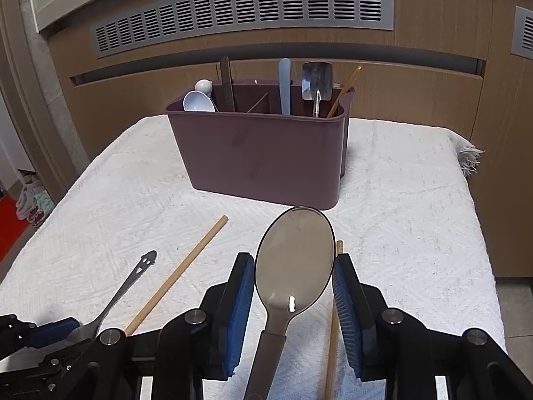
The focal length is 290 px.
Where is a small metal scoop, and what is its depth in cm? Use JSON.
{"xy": [316, 74], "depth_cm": 27.8}
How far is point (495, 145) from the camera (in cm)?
41.5
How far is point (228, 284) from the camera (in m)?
0.097
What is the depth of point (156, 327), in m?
0.201
